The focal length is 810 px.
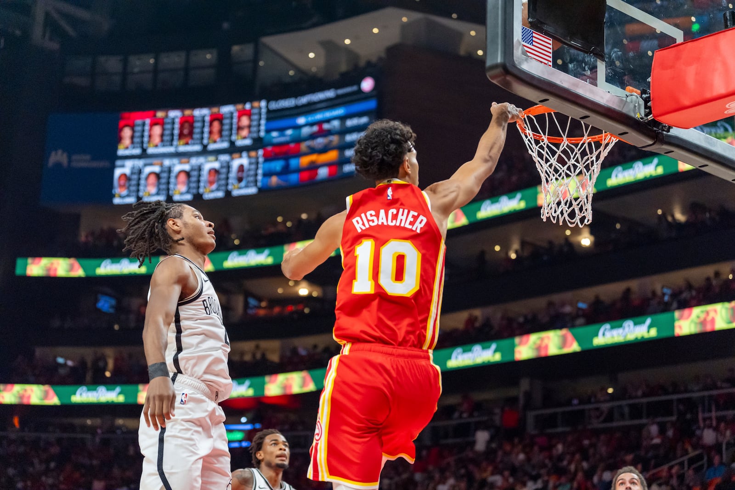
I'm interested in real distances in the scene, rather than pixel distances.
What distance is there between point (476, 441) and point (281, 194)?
12.1m

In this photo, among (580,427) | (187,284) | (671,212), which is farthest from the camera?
(671,212)

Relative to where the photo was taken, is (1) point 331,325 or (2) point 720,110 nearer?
(2) point 720,110

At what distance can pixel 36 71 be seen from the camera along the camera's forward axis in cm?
2922

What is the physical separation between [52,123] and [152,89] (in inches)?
146

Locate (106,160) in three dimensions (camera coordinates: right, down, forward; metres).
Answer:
(-8.71, -2.81, 27.16)

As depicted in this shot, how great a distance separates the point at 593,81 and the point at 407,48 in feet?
71.0

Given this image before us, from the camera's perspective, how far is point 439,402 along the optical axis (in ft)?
74.5

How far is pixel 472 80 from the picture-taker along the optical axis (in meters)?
25.5

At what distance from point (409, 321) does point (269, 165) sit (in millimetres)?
23200

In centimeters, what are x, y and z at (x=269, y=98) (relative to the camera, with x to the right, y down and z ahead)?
(-321, -480, 2662)

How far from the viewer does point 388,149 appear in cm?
353

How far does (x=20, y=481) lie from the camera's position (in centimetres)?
2291

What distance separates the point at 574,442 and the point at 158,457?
14.7m

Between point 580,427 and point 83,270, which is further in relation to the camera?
point 83,270

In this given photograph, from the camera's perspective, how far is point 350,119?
82.0ft

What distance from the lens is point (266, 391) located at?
23484mm

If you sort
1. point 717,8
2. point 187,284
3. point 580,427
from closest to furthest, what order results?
1. point 187,284
2. point 717,8
3. point 580,427

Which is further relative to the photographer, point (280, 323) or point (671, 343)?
point (280, 323)

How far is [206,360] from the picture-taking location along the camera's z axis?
3816 mm

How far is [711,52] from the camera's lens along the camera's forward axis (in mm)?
4434

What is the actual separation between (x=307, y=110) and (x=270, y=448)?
2074cm

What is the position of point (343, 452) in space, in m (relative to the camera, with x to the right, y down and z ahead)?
(-0.09, 0.80, 3.12)
